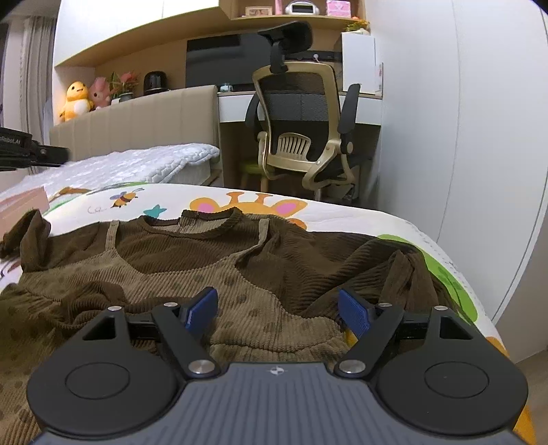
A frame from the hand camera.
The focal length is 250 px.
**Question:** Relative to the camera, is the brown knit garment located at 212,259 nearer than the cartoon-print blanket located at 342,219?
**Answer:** yes

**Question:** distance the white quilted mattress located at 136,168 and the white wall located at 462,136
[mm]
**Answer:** ~1040 millimetres

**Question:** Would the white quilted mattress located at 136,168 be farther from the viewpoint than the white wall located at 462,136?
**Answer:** yes

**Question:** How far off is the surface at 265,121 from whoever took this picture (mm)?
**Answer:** ~1239 millimetres

